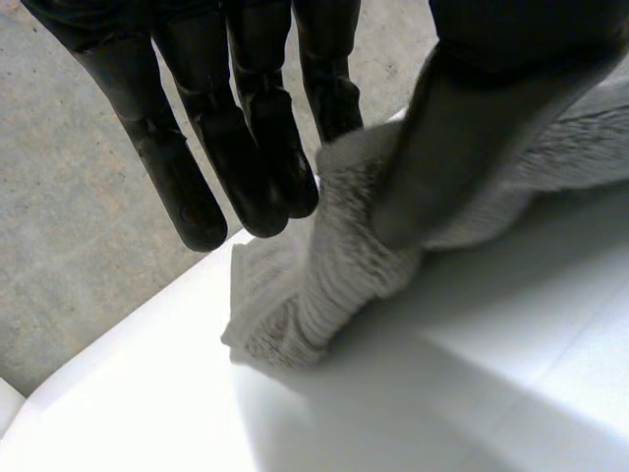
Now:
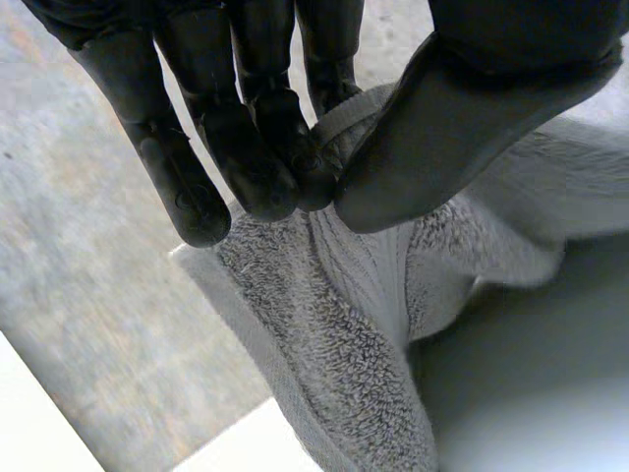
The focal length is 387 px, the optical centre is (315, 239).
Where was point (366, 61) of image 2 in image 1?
out of view
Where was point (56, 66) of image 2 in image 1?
out of view
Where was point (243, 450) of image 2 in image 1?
[131, 331]
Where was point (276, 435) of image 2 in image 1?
[161, 313]
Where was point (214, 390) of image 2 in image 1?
[102, 288]
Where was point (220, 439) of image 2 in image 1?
[111, 330]
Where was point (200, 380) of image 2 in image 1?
[86, 278]
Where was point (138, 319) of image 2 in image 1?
[9, 221]
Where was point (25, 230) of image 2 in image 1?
out of view
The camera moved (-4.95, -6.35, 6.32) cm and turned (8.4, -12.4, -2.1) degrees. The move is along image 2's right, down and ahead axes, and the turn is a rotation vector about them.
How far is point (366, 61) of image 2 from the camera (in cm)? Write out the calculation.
Match in image 1: out of view, so can't triangulate
Estimated depth ≈ 58.8 cm
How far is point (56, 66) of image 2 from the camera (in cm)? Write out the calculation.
Match in image 1: out of view, so can't triangulate
Estimated depth ≈ 50.9 cm
